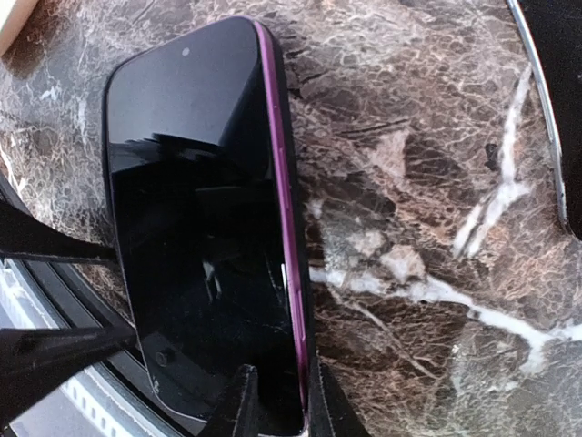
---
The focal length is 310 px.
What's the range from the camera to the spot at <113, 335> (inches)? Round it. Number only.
5

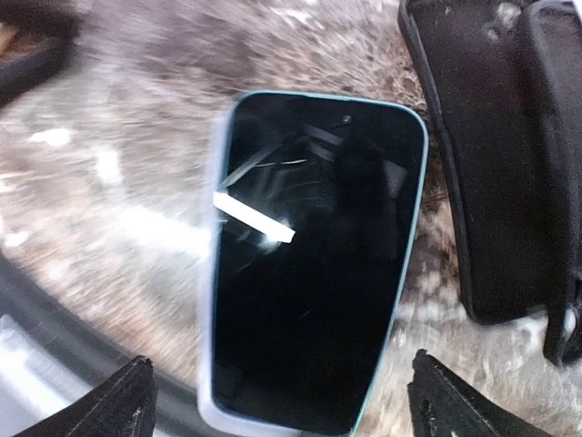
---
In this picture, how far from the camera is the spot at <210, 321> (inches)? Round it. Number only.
5

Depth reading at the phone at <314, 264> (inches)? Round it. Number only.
4

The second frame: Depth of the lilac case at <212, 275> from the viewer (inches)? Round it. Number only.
5

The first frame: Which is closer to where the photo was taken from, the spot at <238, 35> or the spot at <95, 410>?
spot at <238, 35>

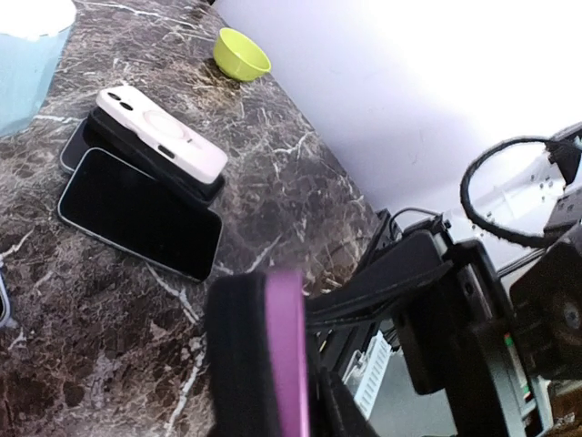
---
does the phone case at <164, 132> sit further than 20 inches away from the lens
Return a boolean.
False

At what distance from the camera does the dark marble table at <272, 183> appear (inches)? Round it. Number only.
17

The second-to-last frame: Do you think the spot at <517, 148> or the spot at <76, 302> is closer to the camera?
spot at <517, 148>

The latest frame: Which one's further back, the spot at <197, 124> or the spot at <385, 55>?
spot at <385, 55>

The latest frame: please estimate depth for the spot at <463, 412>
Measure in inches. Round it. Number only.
4

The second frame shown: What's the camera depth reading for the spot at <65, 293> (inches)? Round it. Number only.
6

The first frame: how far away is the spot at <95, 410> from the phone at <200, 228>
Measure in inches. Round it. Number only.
7

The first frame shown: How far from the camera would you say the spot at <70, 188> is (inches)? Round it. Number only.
6

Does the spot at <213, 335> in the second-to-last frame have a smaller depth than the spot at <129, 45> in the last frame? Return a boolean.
True

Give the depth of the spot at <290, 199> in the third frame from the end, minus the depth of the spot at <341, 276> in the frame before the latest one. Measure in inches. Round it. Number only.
-1

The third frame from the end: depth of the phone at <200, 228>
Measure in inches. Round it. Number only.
4

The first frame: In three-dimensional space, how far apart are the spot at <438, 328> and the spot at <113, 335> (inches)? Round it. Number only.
5

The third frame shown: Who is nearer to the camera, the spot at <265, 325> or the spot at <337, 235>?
spot at <265, 325>

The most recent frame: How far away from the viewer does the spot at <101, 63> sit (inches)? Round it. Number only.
12

